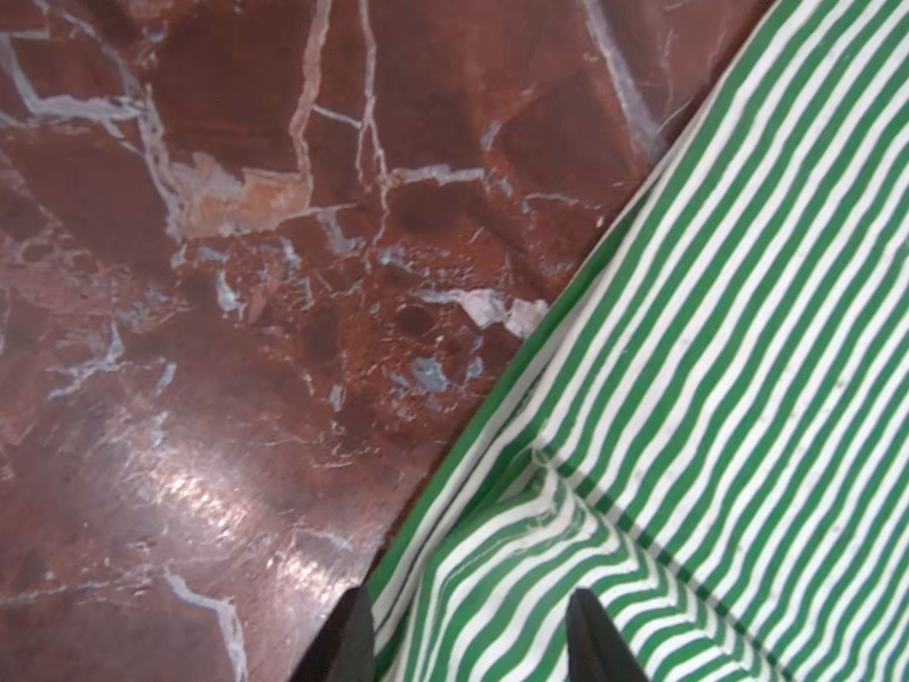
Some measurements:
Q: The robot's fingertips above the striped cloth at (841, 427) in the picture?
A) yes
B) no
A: B)
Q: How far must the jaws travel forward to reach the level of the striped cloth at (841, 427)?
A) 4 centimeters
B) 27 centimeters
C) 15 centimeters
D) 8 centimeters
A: D)
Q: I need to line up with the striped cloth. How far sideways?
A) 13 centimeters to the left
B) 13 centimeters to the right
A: B)
